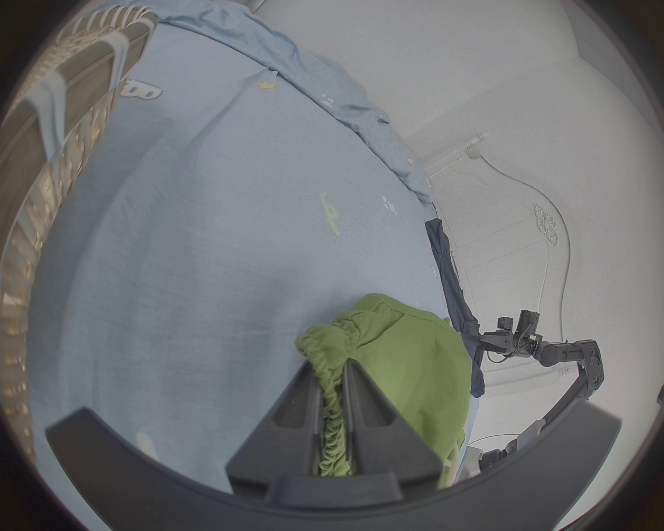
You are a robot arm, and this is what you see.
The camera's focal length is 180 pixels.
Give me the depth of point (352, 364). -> 8.2 cm
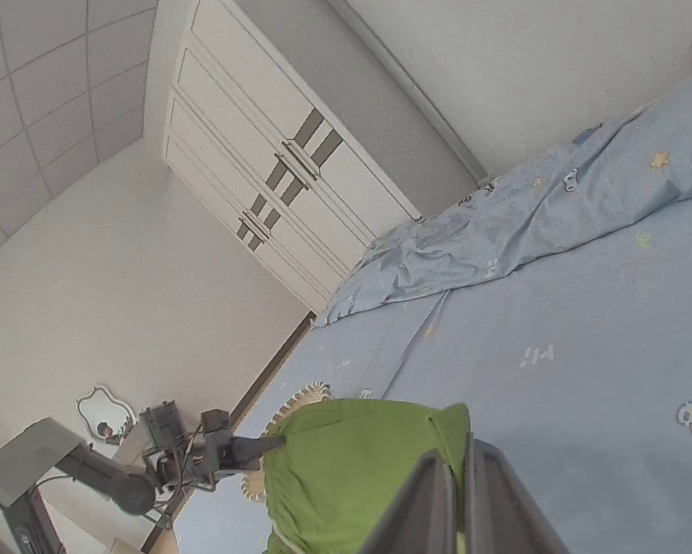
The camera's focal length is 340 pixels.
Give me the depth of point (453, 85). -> 142.1 cm
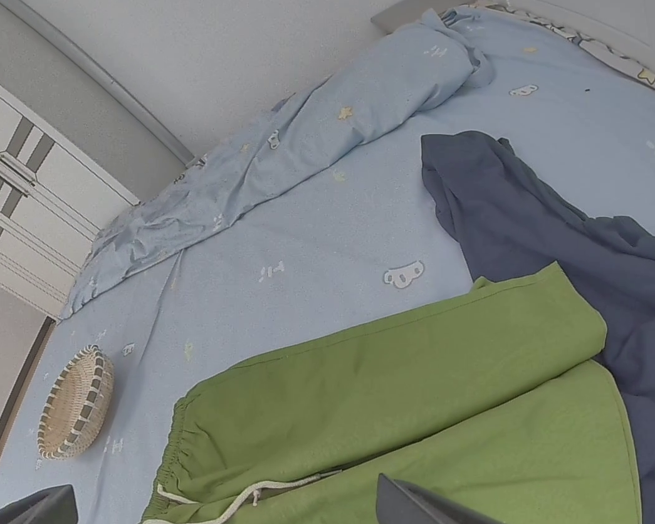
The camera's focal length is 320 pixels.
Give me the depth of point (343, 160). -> 67.0 cm
